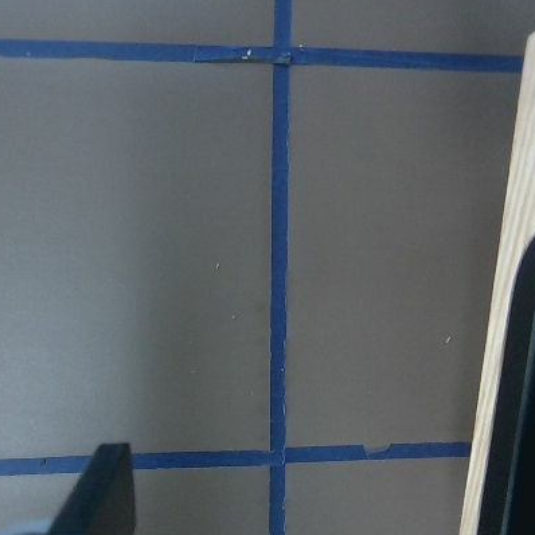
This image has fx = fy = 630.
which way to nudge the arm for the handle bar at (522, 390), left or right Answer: Right, no doubt.
